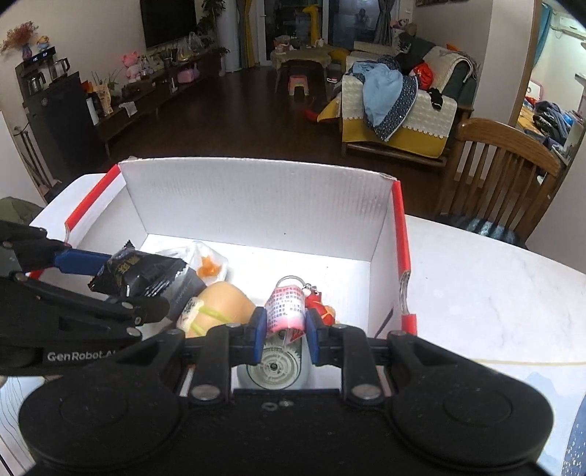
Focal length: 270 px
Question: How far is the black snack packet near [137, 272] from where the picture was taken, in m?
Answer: 0.163 metres or so.

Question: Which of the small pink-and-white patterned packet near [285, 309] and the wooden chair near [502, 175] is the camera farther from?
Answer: The farther one is the wooden chair.

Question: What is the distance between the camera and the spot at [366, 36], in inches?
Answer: The spot at [366, 36] sits about 122.7 inches away.

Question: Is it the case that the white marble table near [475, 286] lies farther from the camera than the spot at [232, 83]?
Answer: No.

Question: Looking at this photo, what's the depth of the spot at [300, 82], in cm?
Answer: That's 271.7 centimetres.

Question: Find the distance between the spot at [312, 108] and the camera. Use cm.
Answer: It's 219.4 centimetres away.

